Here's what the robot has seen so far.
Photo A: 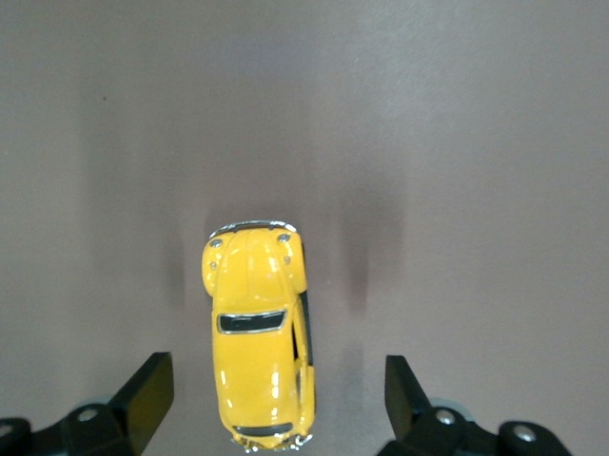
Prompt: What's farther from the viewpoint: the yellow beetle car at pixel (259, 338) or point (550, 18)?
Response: Point (550, 18).

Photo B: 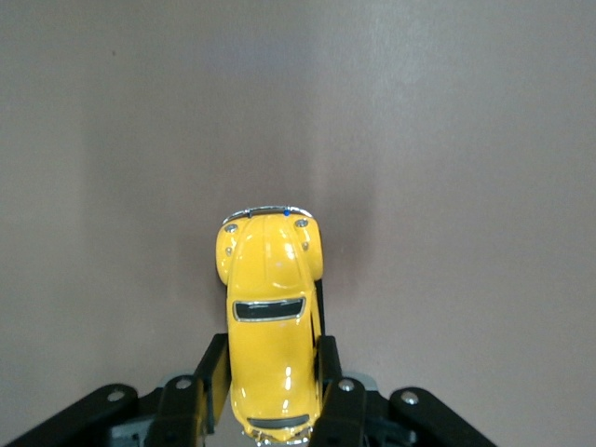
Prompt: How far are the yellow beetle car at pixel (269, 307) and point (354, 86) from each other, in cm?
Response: 11.1 cm.

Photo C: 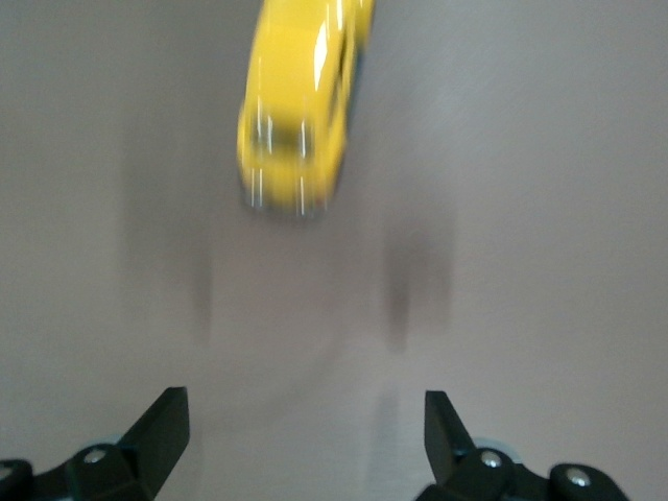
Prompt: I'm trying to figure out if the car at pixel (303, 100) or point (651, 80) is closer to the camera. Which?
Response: The car at pixel (303, 100).

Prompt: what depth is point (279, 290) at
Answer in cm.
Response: 19.7 cm.

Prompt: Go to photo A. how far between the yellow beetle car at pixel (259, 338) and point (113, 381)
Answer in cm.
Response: 10.0 cm.

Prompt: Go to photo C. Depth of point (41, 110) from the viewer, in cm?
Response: 20.0 cm.

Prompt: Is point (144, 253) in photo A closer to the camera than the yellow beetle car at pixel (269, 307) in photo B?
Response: No.

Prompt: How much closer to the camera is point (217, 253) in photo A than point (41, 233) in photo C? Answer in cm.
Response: 4.1 cm.

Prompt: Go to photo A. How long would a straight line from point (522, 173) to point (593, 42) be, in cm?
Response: 7.0 cm.

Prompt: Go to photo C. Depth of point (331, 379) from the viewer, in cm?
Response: 19.7 cm.

